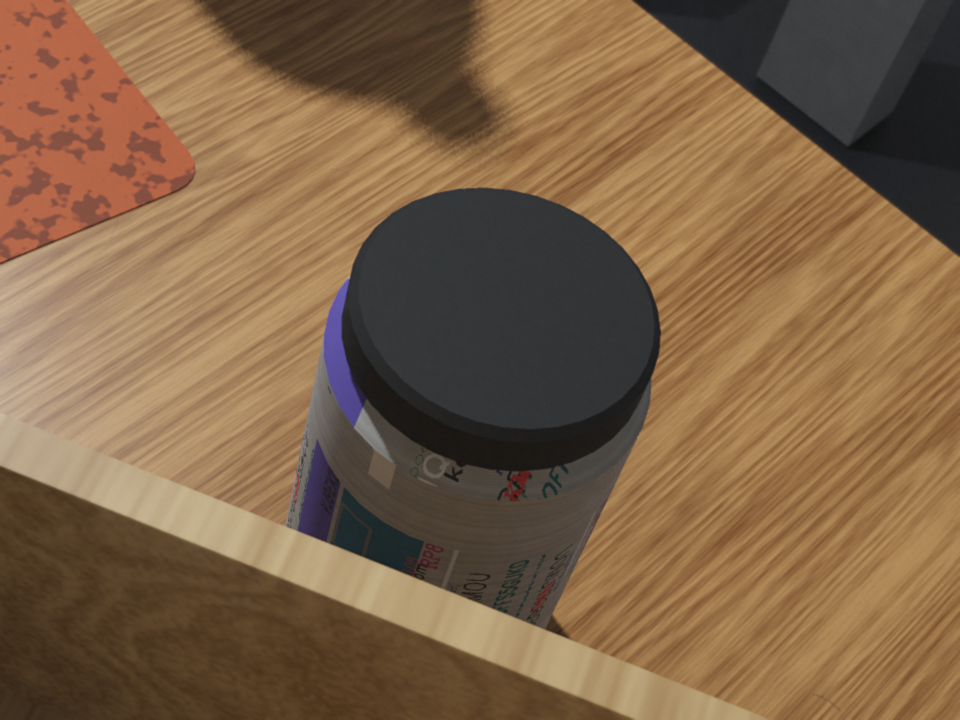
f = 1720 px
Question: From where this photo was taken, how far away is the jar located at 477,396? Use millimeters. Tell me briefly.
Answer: It's 350 millimeters away.

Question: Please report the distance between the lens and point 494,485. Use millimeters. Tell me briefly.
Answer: Point 494,485 sits about 359 millimeters away.

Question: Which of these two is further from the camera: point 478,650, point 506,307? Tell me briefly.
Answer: The more distant is point 506,307.

